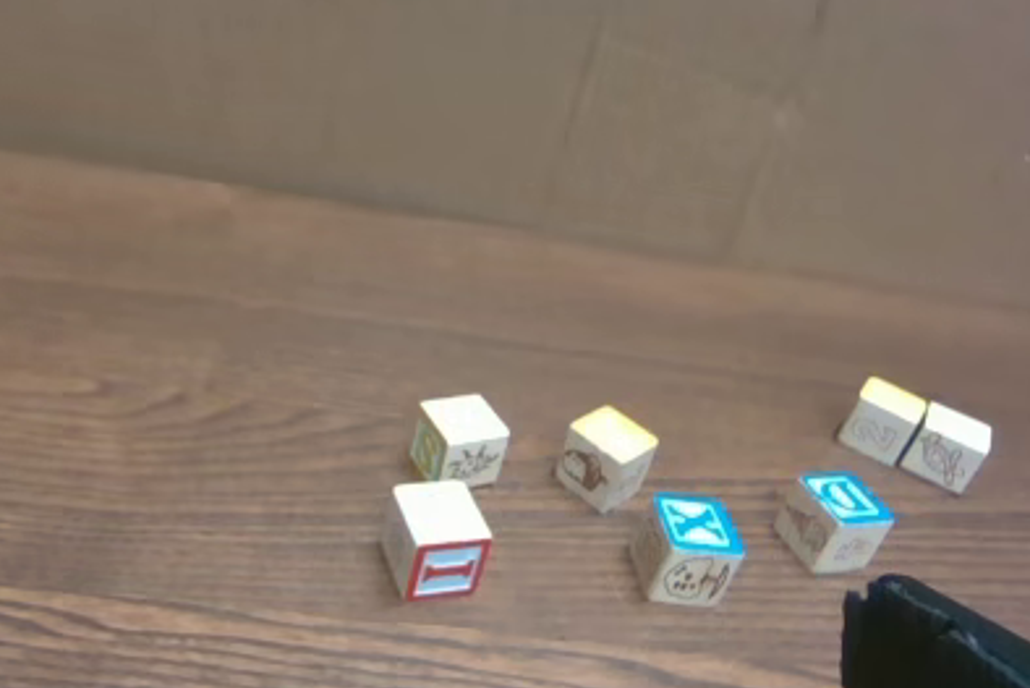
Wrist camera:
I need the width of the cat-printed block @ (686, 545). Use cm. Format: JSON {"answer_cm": 4.3}
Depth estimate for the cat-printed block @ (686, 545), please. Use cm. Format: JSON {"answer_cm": 32.2}
